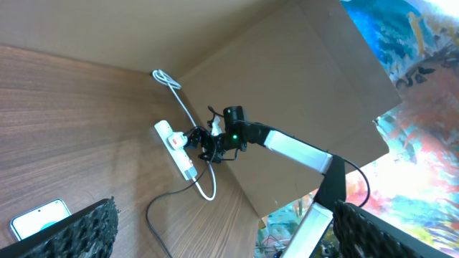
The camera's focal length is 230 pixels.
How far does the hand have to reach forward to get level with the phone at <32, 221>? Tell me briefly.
The along-axis distance from the fingertips to the phone at <32, 221> works out to 14.9 centimetres.

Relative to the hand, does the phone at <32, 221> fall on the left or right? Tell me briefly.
The phone at <32, 221> lies to the gripper's left.

